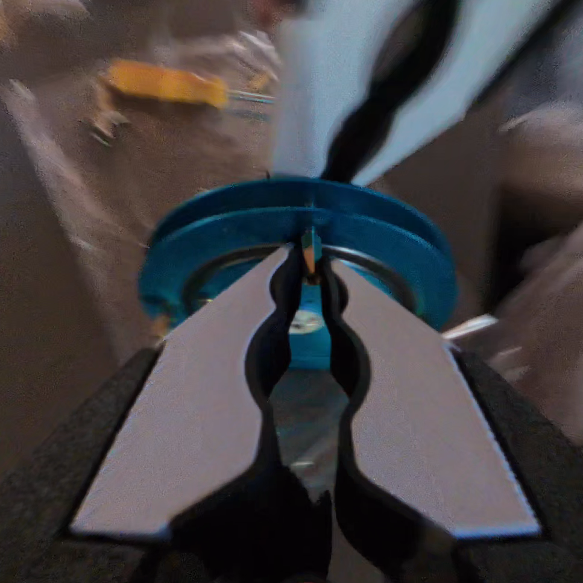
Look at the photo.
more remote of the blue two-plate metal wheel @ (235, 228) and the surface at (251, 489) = the blue two-plate metal wheel @ (235, 228)
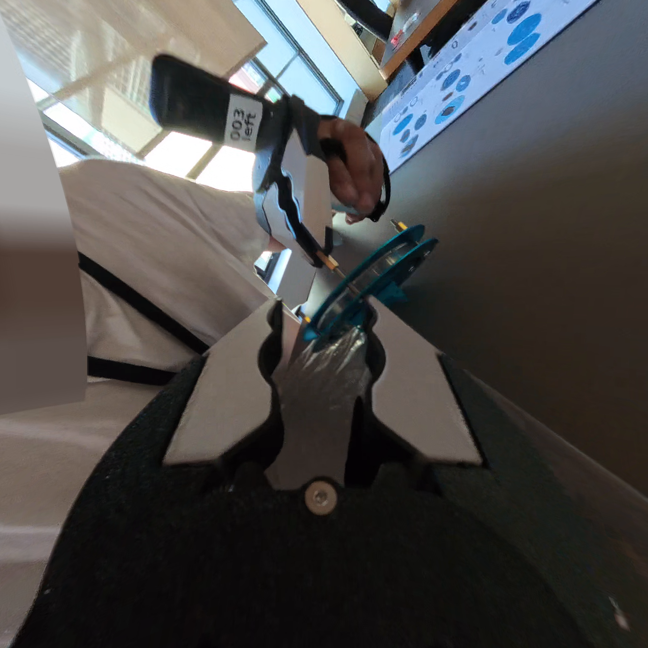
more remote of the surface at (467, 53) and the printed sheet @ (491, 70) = the surface at (467, 53)
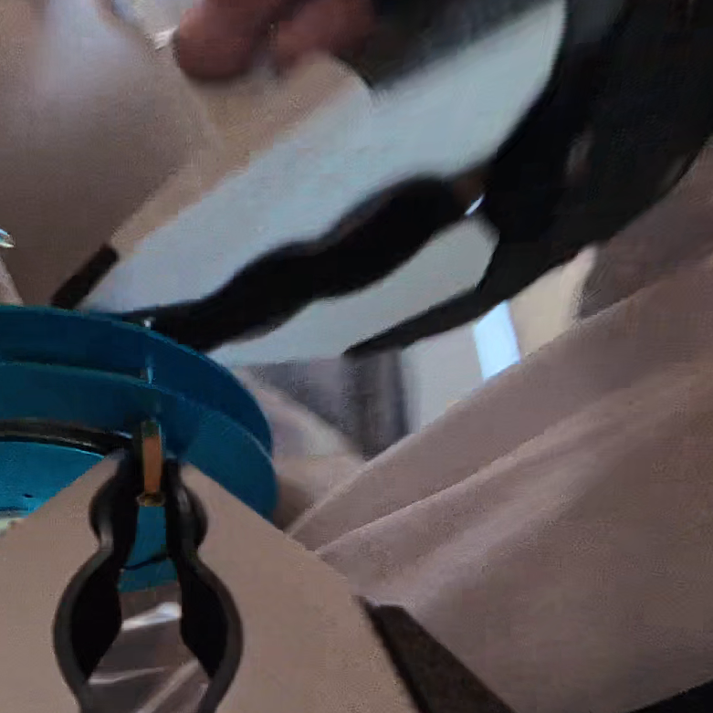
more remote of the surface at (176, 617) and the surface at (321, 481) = the surface at (321, 481)
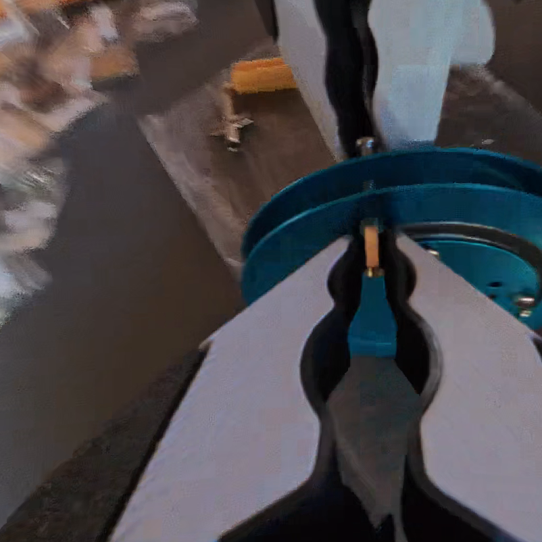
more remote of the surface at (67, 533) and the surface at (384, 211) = the surface at (384, 211)
